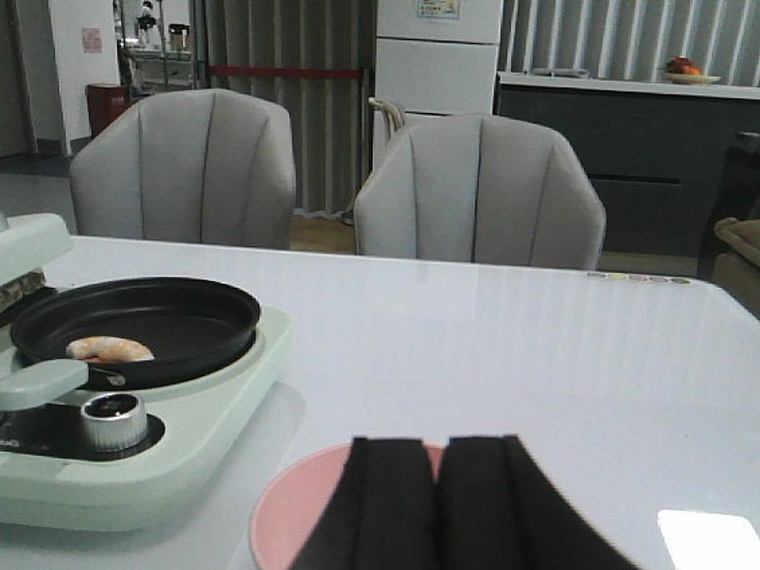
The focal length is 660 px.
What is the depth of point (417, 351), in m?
0.642
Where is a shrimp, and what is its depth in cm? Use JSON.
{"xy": [109, 350], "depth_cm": 45.6}
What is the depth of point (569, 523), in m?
0.084
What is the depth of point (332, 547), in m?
0.081
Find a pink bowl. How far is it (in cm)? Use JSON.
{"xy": [300, 516], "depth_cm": 34.3}
